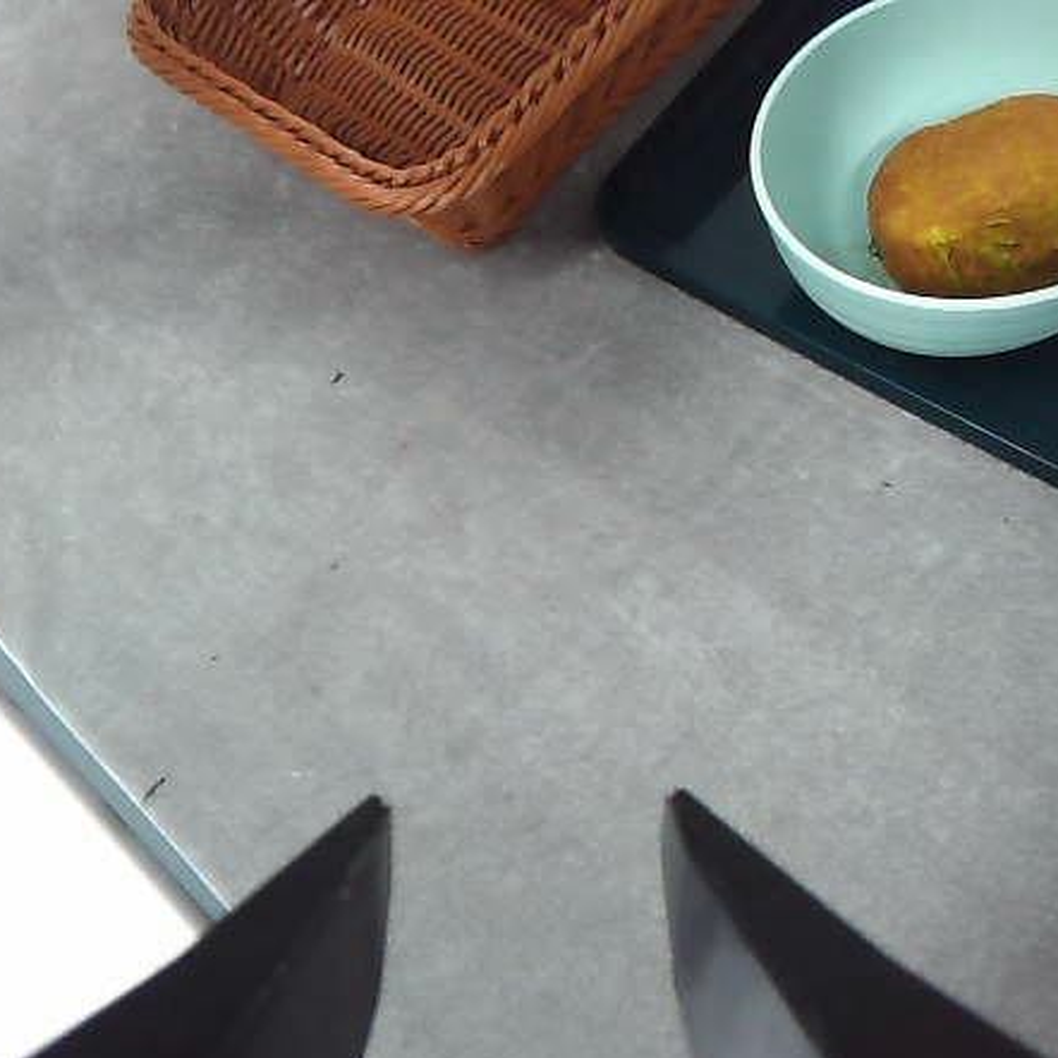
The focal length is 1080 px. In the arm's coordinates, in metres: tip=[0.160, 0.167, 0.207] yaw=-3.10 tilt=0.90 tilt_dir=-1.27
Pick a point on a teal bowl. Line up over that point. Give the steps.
Teal bowl: at (898, 65)
Spot straight below the gripper: (732, 1010)
Error right in the picture ≈ 0.079 m
Error up in the picture ≈ 0.268 m
Picture right, in the arm's axes = (cos(yaw), sin(yaw)) = (cos(-3.10), sin(-3.10)) = (-0.999, -0.042)
Picture up, in the arm's axes = (-sin(yaw), cos(yaw)) = (0.042, -0.999)
Move = error right × picture right + error up × picture up = 0.079 × (-0.999, -0.042) + 0.268 × (0.042, -0.999) = (-0.068, -0.271) m
New position = tip + move = (0.160, 0.167) + (-0.068, -0.271) = (0.092, -0.104) m
Length of the move = √((-0.068)² + (-0.271)²) = 0.279 m
Lined up before moving (within 0.02 m)? 0.279 ≥ 0.02, so no
